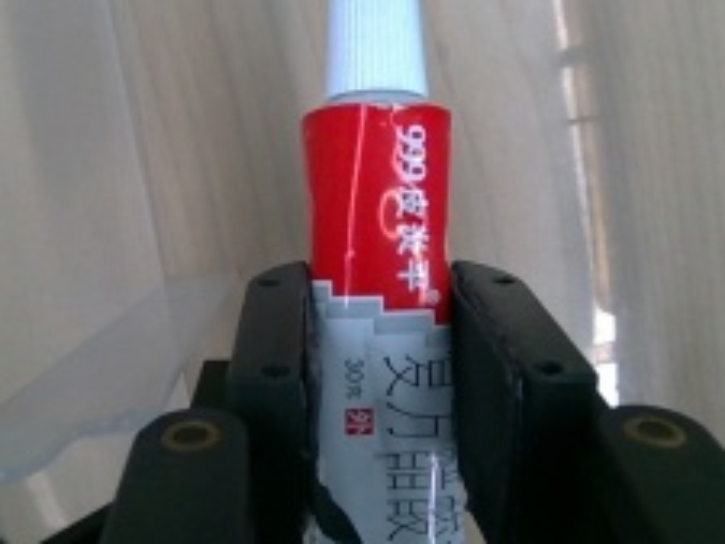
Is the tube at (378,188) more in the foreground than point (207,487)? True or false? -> False
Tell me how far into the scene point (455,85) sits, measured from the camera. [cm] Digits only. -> 14.8
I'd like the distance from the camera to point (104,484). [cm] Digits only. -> 15.4
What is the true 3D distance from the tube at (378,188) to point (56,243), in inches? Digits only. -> 3.4
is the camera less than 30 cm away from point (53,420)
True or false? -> True
